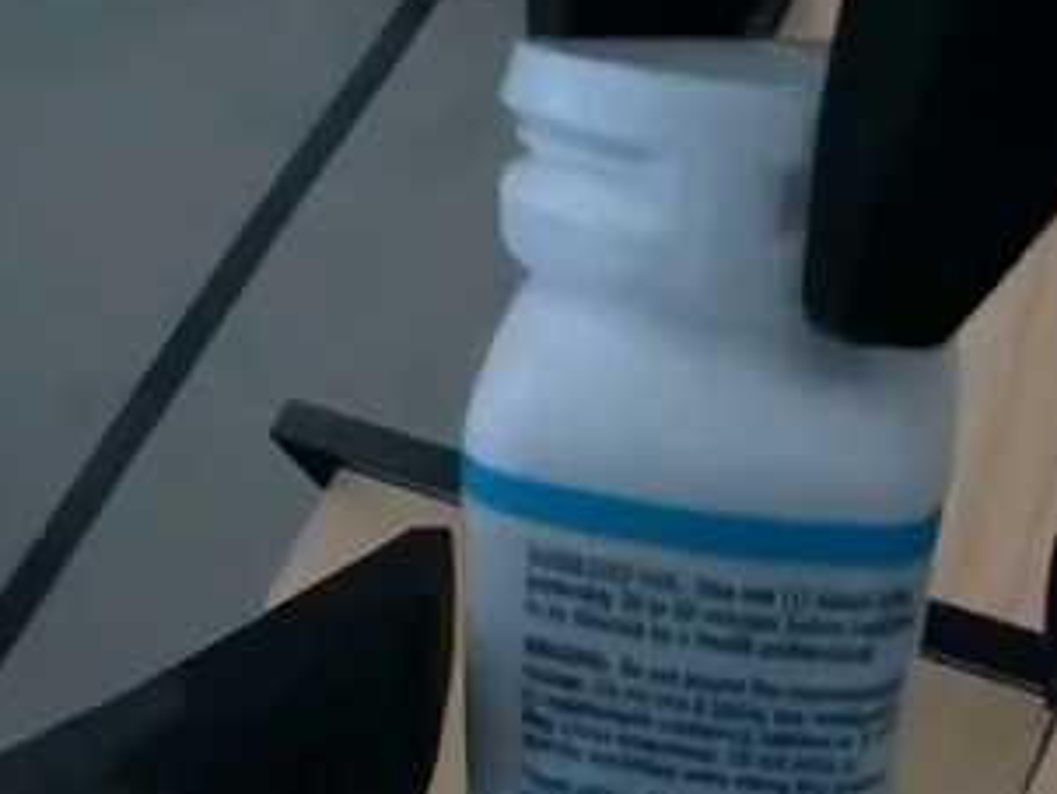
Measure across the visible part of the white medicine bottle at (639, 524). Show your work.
True span ≈ 3.3 cm
Opposite edges: (463, 524), (936, 524)
Span in the image = 936 - 463 = 473 px
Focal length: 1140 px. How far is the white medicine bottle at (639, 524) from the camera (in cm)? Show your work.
Distance = focal length * true span / span in the image = 1140 * 3.3 / 473 = 8.0 cm
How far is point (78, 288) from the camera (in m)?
1.786
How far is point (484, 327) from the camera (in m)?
1.584
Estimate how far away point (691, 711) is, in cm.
8.0
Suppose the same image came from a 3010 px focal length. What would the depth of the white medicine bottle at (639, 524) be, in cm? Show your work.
Distance = focal length * true span / span in the image = 3010 * 3.3 / 473 = 21.0 cm
